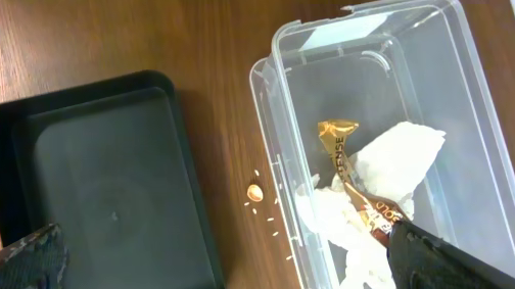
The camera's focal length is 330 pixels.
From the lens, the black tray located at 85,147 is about 35.2 cm away.
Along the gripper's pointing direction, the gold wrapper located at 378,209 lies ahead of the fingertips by 19.3 cm.
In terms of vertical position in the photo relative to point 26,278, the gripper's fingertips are further up.
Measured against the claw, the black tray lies left.
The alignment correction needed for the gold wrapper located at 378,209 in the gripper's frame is 15.0 cm right and 15.4 cm down.
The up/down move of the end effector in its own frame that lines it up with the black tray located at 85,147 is 10.6 cm down.
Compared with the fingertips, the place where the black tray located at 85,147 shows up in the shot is higher.
